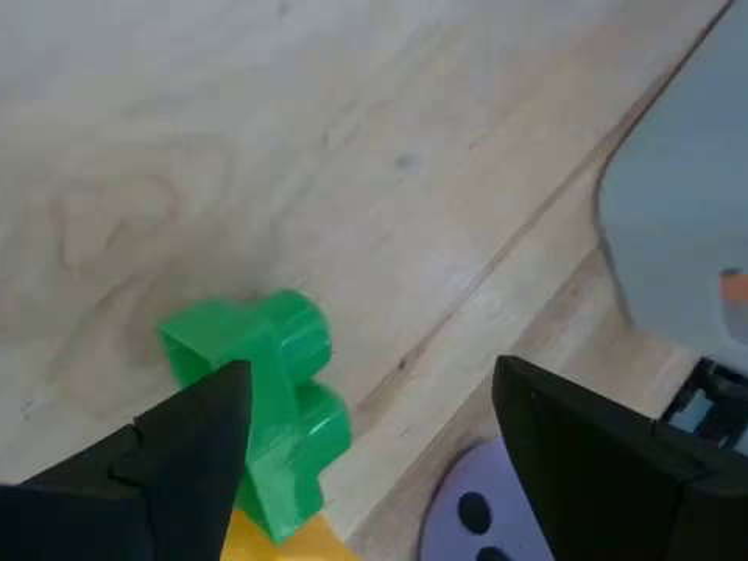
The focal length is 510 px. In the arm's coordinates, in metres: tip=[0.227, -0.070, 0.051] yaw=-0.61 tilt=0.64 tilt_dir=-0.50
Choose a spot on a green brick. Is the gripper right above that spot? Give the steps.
Green brick: at (265, 398)
Where the gripper would land: (304, 338)
Offset right in the image ~ -0.014 m
Offset up in the image ~ -0.011 m
Image right, in the arm's axes = (cos(yaw), sin(yaw)) = (cos(-0.61), sin(-0.61)) = (0.820, -0.573)
Image up, in the arm's axes = (-sin(yaw), cos(yaw)) = (0.573, 0.820)
Move = offset right * image right + offset up * image up = -0.014 * (0.820, -0.573) + (-0.011) * (0.573, 0.820) = (-0.018, -0.001) m
Goal = tip + move = (0.227, -0.070) + (-0.018, -0.001) = (0.209, -0.071) m
Distance to move = sqrt((-0.018)**2 + (-0.001)**2) = 0.018 m
Lined up (within 0.02 m)? 0.018 < 0.02, so yes
